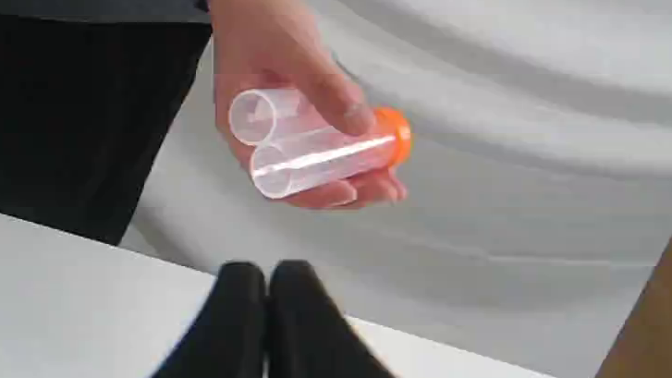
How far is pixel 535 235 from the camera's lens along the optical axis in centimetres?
134.8

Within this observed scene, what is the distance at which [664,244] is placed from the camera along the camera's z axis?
1.353 metres

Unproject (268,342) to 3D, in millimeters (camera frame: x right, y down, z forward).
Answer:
(-8, 17, 95)

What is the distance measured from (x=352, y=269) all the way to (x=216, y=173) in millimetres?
279

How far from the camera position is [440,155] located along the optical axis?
124.9cm

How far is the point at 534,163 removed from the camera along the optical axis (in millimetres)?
1255

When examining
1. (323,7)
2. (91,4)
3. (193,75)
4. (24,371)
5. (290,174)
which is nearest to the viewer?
(290,174)

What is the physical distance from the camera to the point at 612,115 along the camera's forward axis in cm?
122.4

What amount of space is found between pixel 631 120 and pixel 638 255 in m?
0.251

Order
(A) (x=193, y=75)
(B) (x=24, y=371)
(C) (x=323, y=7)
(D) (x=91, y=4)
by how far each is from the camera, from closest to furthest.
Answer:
1. (B) (x=24, y=371)
2. (D) (x=91, y=4)
3. (A) (x=193, y=75)
4. (C) (x=323, y=7)

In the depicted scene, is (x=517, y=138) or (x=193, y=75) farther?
(x=517, y=138)

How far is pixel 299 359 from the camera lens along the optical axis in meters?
0.089

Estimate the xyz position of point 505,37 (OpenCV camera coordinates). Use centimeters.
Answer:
(23.3, -21.0, 116.4)

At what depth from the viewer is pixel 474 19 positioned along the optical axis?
3.781ft

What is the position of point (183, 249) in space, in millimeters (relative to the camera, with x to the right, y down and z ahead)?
(-239, 95, 1303)

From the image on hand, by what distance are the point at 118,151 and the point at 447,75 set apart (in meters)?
0.575

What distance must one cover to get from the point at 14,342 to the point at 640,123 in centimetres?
96.3

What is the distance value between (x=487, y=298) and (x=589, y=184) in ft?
0.875

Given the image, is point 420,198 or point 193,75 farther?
point 420,198

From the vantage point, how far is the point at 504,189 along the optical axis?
128.9cm

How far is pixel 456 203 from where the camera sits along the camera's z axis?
1.306 meters

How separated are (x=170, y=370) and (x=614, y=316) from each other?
1.457 m

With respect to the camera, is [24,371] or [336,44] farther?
[336,44]
